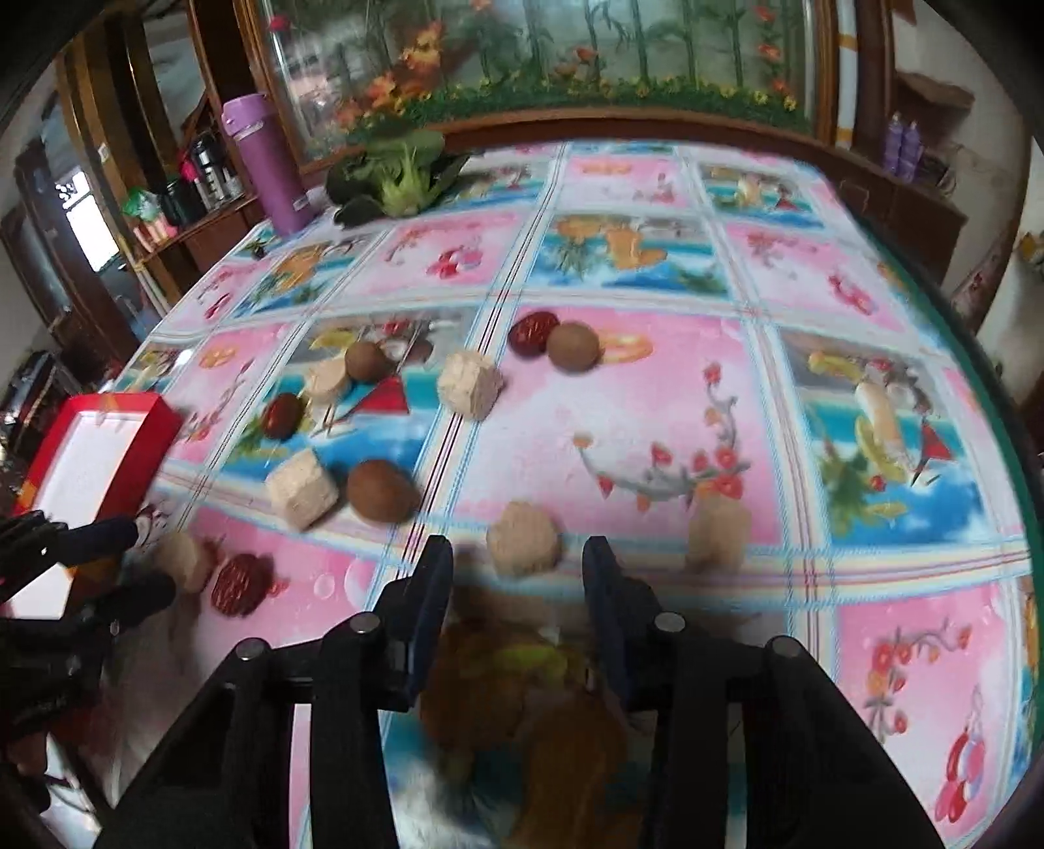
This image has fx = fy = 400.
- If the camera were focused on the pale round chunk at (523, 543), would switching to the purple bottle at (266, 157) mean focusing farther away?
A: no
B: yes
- B
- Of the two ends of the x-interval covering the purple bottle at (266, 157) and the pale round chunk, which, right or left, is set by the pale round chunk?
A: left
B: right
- B
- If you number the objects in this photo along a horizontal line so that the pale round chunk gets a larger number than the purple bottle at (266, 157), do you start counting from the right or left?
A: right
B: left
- B
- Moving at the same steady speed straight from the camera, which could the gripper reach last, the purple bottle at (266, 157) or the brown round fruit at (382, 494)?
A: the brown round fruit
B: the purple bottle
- B
